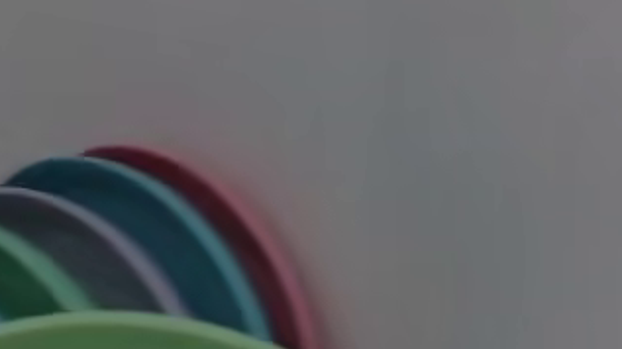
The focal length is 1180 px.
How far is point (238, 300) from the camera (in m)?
0.453
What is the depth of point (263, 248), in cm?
48.0
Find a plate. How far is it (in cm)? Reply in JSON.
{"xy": [214, 289], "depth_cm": 45.3}
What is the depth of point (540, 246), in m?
0.445
